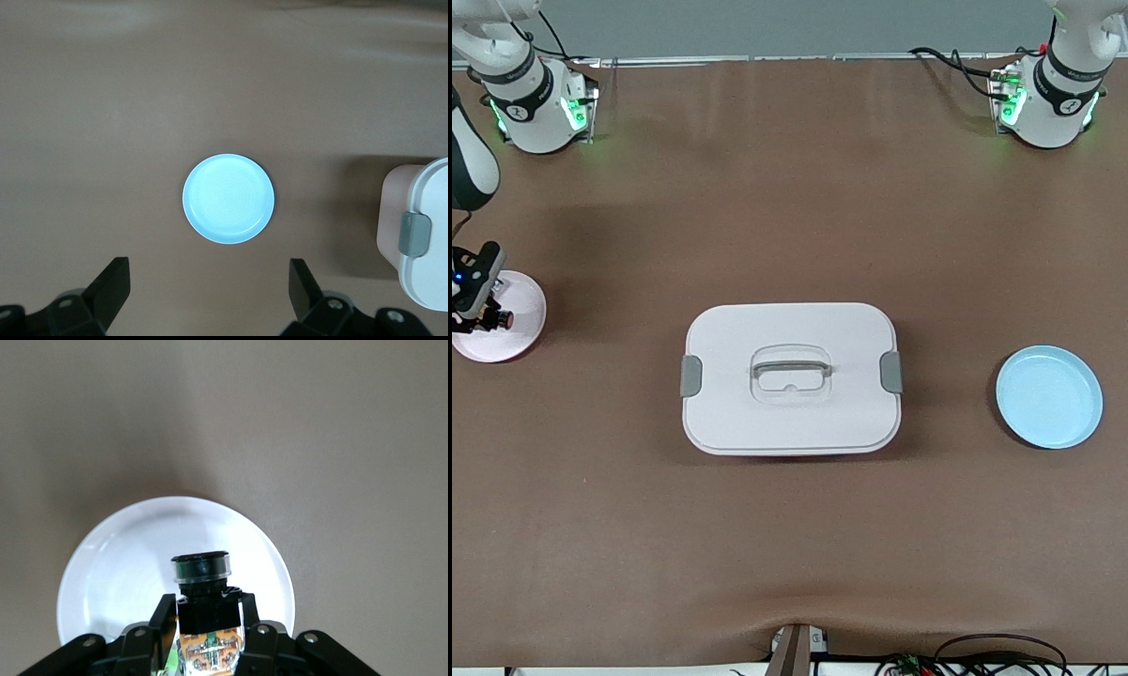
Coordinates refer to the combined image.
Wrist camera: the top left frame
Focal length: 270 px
### Is the blue plate @ (228, 198) located on the left relative to the gripper in this image? Answer yes or no.
No

### What is the depth gap between the gripper fingertips and the blue plate @ (228, 198), along the approach direction only in inches? Just the number.
15.7

